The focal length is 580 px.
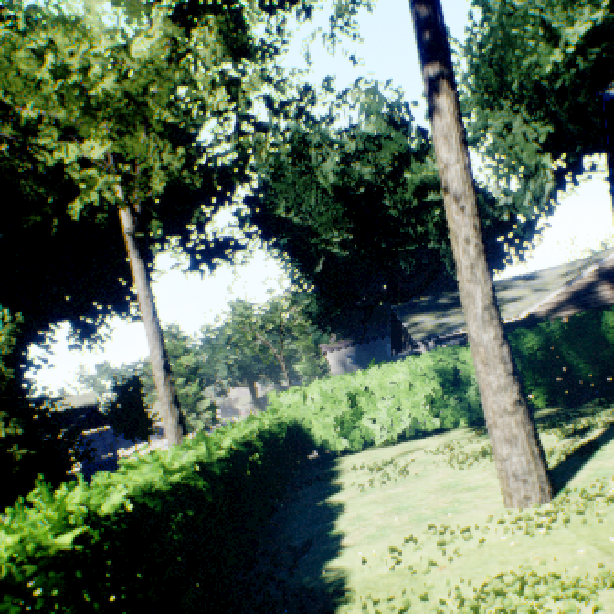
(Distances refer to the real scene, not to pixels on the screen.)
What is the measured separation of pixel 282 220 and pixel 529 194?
22.1m

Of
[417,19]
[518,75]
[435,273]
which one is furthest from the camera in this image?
[435,273]

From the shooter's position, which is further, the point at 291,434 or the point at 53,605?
the point at 291,434

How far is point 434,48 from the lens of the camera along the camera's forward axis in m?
9.60

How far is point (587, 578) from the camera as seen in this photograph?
5.53 meters

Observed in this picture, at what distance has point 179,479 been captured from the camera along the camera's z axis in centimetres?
628

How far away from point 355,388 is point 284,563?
1183cm

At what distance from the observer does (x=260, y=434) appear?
528 inches

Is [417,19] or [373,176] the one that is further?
[373,176]

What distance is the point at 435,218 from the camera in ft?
159

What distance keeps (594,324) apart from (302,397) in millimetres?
10591

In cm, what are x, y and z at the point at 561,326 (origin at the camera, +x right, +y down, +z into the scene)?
(866, 67, 1887)

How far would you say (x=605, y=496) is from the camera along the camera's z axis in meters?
7.86

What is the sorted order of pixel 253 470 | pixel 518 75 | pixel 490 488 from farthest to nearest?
pixel 518 75 → pixel 253 470 → pixel 490 488

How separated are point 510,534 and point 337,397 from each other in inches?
535

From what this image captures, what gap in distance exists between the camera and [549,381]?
1881cm

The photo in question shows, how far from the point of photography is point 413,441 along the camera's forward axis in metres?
20.3

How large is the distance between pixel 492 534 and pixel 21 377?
8363mm

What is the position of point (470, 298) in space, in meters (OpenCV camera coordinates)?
(2.66, -0.11, 9.21)

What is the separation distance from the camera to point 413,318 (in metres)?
26.5

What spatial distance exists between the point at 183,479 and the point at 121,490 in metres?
1.18

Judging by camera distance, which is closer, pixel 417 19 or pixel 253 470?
pixel 417 19

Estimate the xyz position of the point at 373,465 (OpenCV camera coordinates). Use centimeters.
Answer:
(203, 474, 1690)
